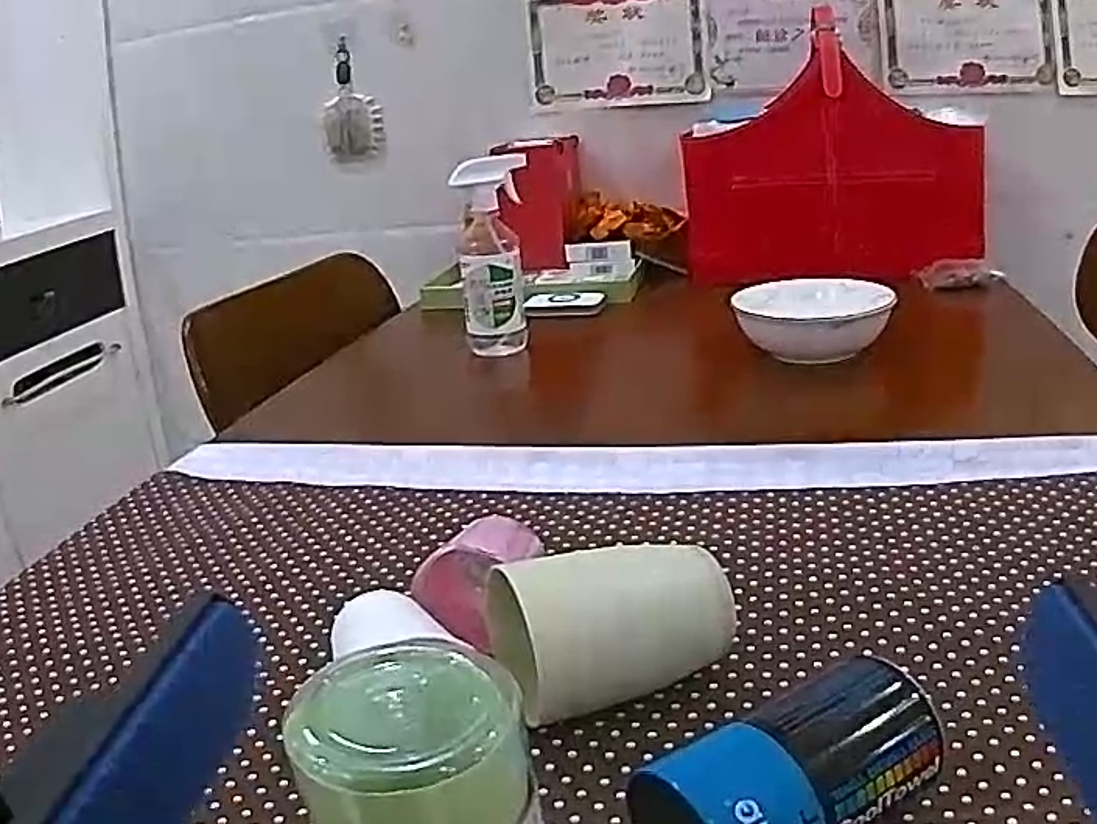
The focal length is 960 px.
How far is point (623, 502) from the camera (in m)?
0.670
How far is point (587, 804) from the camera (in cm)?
37.5
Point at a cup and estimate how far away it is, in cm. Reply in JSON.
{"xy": [593, 628], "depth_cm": 41.0}
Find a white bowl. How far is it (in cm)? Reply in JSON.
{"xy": [851, 306], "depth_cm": 100.6}
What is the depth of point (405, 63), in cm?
151.0
